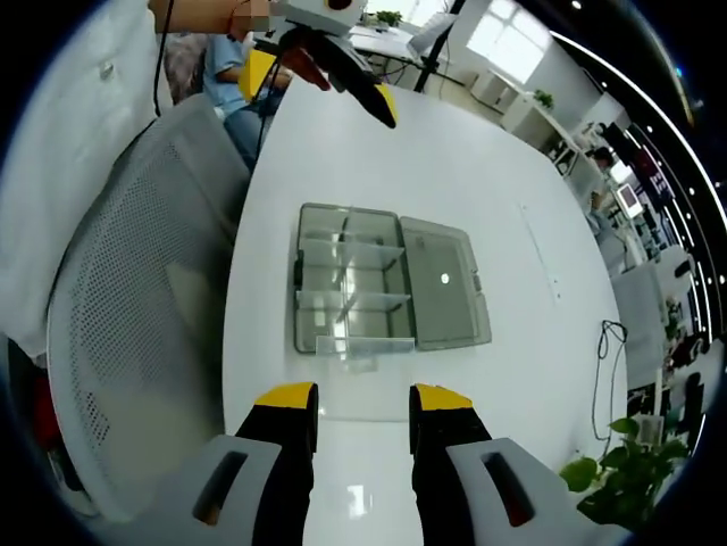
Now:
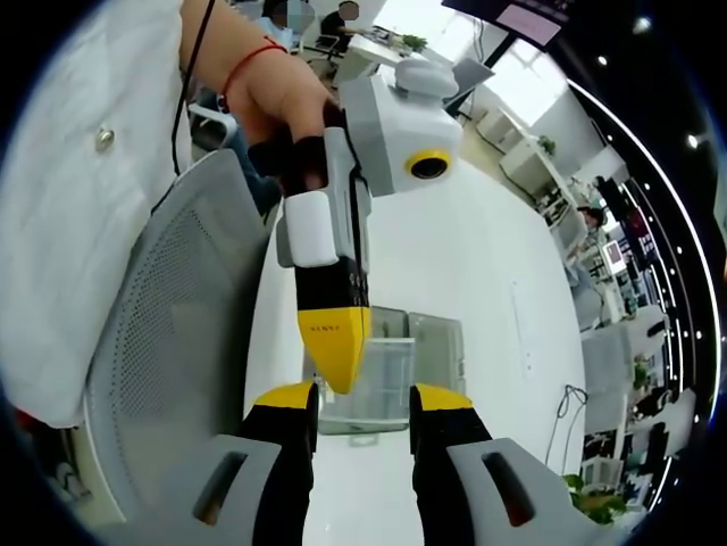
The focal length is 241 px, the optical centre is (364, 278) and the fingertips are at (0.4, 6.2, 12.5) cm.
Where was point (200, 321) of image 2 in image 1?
[176, 264]
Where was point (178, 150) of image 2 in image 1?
[159, 96]
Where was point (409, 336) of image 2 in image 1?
[405, 243]
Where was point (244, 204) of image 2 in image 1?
[223, 141]
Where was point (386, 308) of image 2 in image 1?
[374, 212]
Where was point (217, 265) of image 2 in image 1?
[196, 197]
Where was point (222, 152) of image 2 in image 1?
[197, 98]
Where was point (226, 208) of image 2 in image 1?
[204, 144]
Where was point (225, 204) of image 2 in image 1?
[203, 140]
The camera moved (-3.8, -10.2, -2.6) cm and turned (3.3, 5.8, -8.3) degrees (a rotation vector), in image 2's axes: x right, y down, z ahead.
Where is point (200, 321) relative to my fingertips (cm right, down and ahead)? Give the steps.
Match in image 1: (176, 264)
Lens distortion: too large to triangulate
Depth by eye ≈ 21.3 cm
Right of the camera ≈ -17.6 cm
Down from the camera ≈ 4.6 cm
Offset = (right, down, depth) − fingertips = (-17.6, 4.6, 21.3) − (0.4, 6.2, 12.5) = (-18.0, -1.6, 8.8) cm
Would the fingertips close on that exact spot? no
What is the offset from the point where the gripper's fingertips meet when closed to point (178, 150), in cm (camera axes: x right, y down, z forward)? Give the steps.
Match in image 1: (159, 96)
Lens distortion: too large to triangulate
Depth by eye ≈ 14.9 cm
Right of the camera ≈ -17.1 cm
Down from the camera ≈ -11.8 cm
Offset = (right, down, depth) − fingertips = (-17.1, -11.8, 14.9) − (0.4, 6.2, 12.5) = (-17.5, -18.0, 2.4) cm
Would the fingertips close on that exact spot? no
